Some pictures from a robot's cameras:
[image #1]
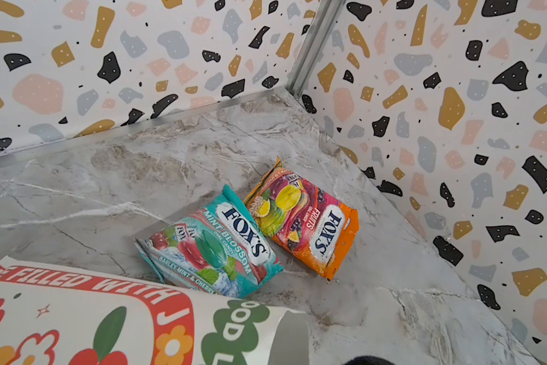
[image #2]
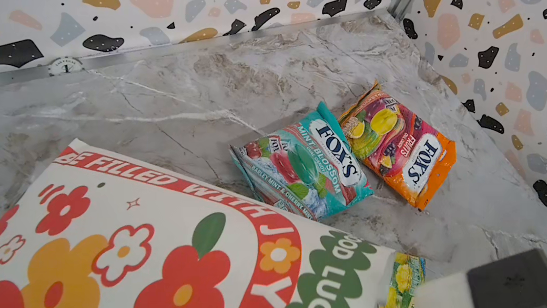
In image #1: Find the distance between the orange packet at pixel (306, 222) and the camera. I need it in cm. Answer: Around 51.5 centimetres
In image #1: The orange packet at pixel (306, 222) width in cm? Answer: Around 16.1 centimetres
